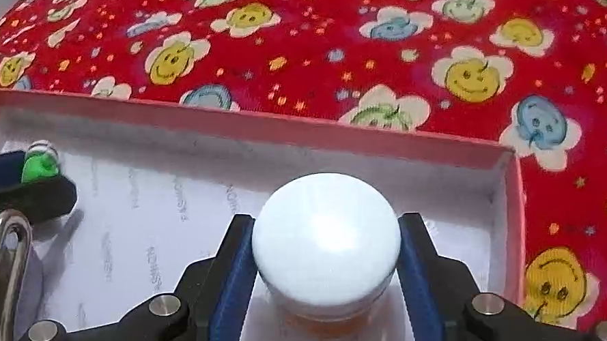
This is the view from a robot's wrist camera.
[request] How broad is the white jar?
A. 1.6 inches
B. 5.1 inches
C. 9.1 inches
D. 2.8 inches
[reply] A
[request] In this picture, how far from the camera is the white jar?
A. 4.3 inches
B. 2.2 inches
[reply] A
